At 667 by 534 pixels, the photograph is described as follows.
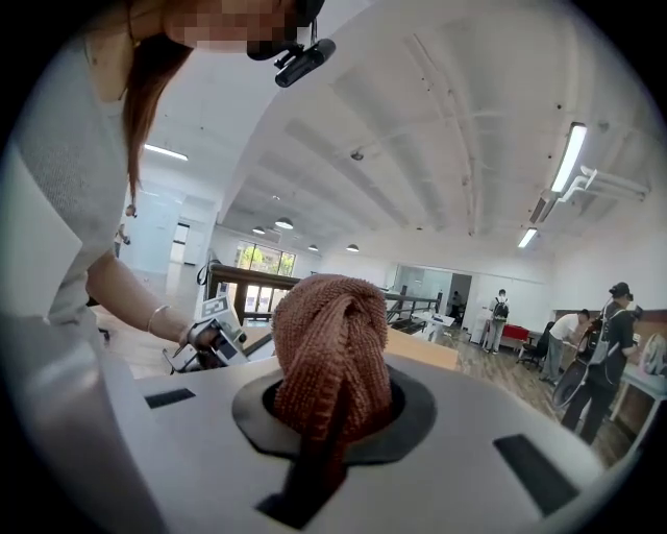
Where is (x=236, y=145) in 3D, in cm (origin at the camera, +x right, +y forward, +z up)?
(-259.2, 295.4, 315.7)

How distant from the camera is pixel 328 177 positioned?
4.28 m

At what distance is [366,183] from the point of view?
4.29 m

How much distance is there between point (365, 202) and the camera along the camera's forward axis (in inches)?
209.56

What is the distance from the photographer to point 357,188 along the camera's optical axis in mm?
4498

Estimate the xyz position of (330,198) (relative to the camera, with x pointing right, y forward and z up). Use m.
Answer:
(-0.272, 5.472, 2.613)

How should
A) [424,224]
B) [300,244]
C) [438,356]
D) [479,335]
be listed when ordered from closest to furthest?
[438,356], [479,335], [424,224], [300,244]

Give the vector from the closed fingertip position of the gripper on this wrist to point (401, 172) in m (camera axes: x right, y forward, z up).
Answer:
(1.499, 3.112, 2.347)

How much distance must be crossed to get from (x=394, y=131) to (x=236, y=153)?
398.6 centimetres

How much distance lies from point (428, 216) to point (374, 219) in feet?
7.45

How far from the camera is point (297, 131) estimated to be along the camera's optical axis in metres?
2.73

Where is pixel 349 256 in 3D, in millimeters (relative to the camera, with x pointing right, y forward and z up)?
(563, 7760, 689)

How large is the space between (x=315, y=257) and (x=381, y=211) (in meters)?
4.09

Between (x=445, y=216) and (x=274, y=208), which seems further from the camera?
(x=274, y=208)

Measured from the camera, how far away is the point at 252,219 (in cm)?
772.2

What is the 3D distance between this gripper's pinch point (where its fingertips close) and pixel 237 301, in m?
0.89

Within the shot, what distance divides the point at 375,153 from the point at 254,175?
4.10 m

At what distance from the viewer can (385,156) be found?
3018 millimetres

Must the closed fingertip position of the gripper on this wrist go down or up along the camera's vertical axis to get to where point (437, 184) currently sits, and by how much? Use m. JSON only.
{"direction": "up", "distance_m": 2.136}

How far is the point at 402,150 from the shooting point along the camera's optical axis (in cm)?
256.3

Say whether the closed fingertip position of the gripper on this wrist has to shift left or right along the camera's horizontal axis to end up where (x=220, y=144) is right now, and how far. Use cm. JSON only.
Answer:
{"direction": "left", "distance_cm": 305.6}

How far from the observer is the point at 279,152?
3.46m

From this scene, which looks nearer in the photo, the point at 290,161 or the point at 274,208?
the point at 290,161

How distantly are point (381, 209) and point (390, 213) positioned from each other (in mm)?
472

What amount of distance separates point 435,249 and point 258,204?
322.67 inches

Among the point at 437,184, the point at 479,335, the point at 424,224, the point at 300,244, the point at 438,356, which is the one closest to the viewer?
the point at 438,356

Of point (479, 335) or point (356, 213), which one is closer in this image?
point (479, 335)
